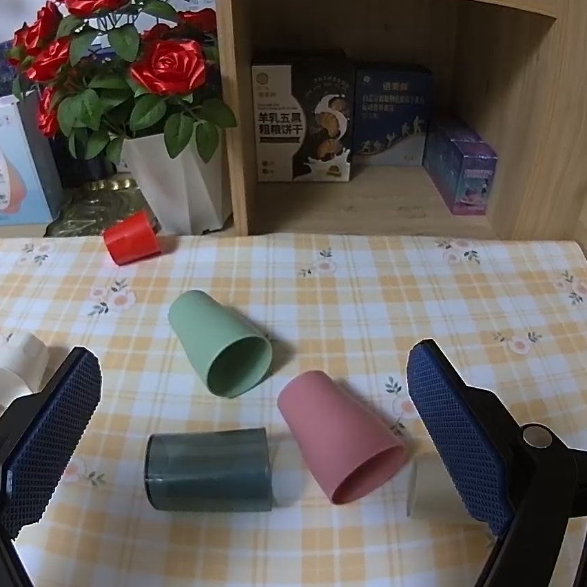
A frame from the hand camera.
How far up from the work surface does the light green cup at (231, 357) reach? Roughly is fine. Around 3 inches
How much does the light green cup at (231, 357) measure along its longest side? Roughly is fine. Around 5 inches
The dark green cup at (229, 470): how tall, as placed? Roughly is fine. Around 3 inches
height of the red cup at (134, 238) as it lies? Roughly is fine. Around 2 inches
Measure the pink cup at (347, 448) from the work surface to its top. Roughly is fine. Around 3 inches
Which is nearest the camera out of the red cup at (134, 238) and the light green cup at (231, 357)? The light green cup
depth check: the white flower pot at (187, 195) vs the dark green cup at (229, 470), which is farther The white flower pot
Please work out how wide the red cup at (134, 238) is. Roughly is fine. Around 3 inches
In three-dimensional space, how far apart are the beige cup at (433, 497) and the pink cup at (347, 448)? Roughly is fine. Around 3 inches
